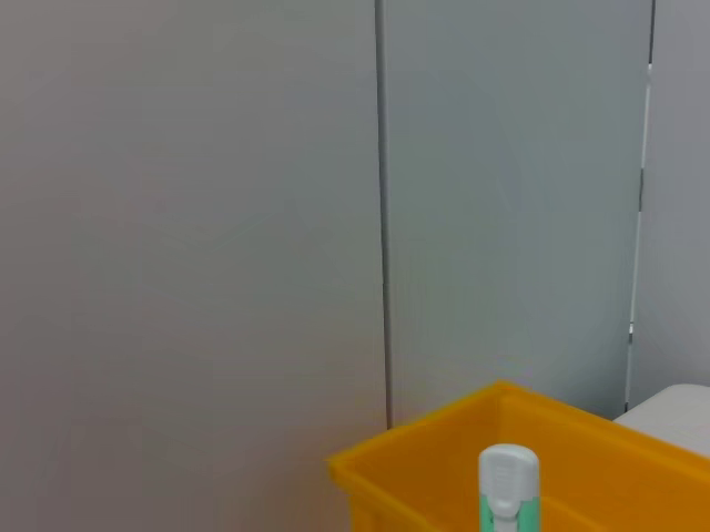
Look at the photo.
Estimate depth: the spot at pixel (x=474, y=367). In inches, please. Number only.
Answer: 20.0
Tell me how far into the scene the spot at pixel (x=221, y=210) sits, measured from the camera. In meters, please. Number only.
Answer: 0.324
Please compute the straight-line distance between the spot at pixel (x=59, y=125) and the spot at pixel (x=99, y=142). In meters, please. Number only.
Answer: 0.017
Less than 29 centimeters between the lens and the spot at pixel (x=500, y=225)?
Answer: No
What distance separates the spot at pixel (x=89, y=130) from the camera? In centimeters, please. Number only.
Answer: 27.4
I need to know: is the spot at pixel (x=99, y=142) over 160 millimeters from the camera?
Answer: Yes
